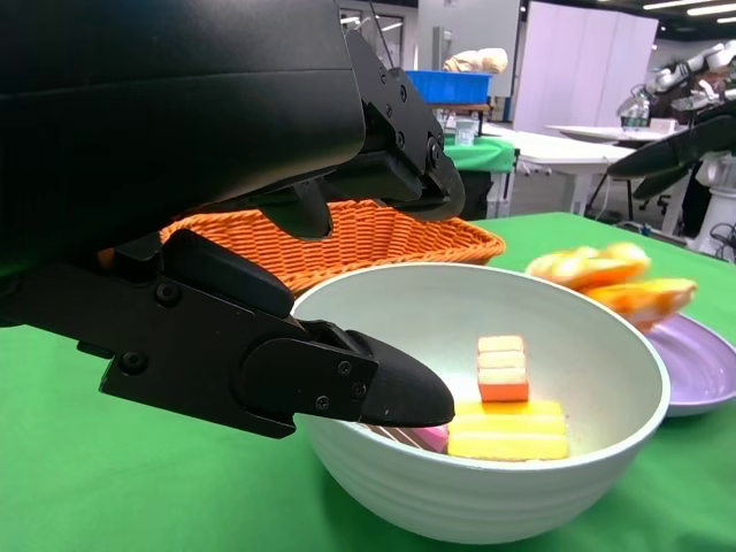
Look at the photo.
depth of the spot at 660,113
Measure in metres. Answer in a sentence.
The camera sees the spot at 660,113 at a depth of 2.642 metres.
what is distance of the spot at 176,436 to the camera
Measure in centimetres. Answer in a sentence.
Along the camera's viewing axis, the spot at 176,436 is 29.7 centimetres out.
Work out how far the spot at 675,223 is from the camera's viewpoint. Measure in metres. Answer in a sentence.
Looking through the camera, the spot at 675,223 is about 2.802 metres away.
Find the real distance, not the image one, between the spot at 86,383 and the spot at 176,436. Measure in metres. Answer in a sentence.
The real-world distance between the spot at 86,383 and the spot at 176,436 is approximately 0.100 metres.
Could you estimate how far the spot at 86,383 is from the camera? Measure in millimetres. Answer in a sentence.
From the viewpoint of this photo, the spot at 86,383 is 339 millimetres away.
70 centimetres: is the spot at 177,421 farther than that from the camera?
no
